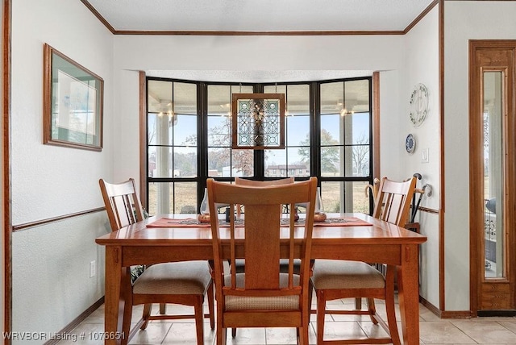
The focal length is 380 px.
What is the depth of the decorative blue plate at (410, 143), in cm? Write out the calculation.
Edges: (411, 133), (410, 153)
True size ~ 18.3 cm
Size in the image = sqrt((411 - 410)**2 + (153 - 133)**2) = 20 px
Depth = focal length * true size / size in the image = 380 * 18.3 / 20 = 347.7 cm
